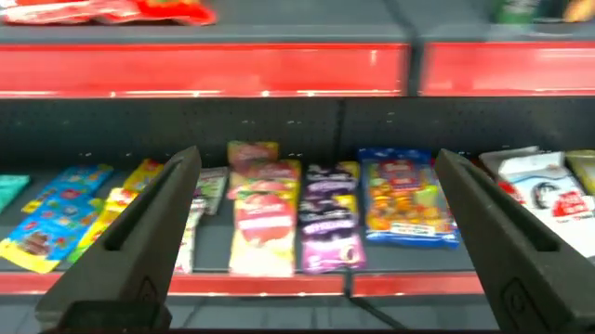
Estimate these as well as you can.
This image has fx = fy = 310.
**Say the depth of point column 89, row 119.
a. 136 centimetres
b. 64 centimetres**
b

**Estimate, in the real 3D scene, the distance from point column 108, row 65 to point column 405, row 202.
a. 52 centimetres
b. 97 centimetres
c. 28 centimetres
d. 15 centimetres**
a

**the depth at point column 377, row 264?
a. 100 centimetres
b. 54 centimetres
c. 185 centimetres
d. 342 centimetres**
b

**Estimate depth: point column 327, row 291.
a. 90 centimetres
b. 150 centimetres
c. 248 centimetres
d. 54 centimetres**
d

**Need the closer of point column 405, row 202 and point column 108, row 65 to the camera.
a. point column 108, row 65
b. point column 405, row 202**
a

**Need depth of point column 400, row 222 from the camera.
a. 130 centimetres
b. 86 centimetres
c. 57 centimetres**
c

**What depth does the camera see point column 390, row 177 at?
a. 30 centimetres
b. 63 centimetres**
b

